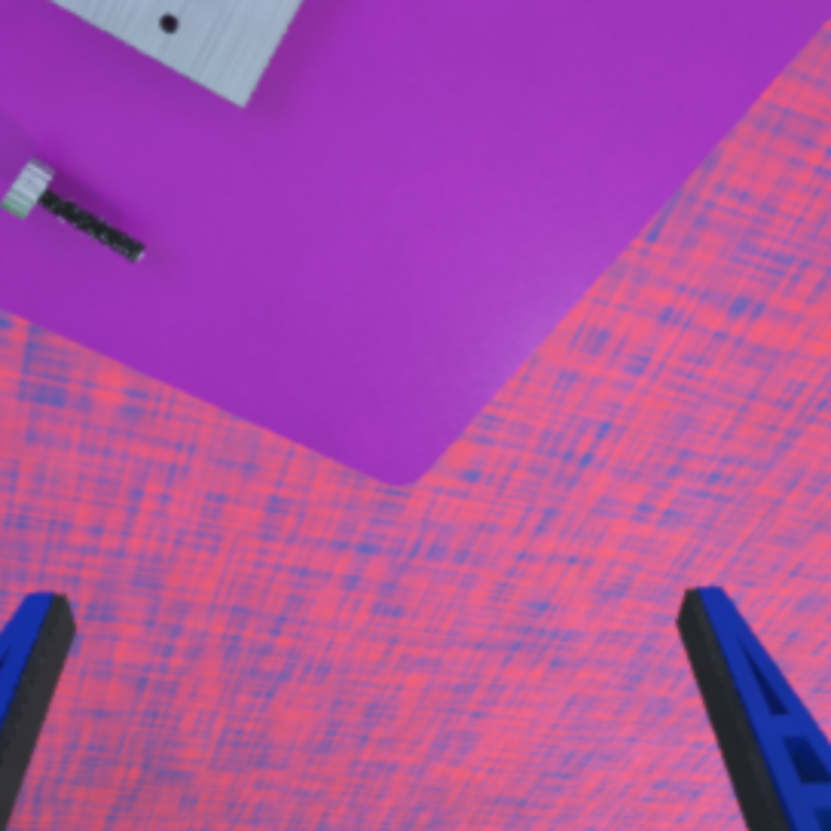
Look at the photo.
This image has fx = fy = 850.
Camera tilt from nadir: 38°
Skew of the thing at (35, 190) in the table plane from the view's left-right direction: 41°
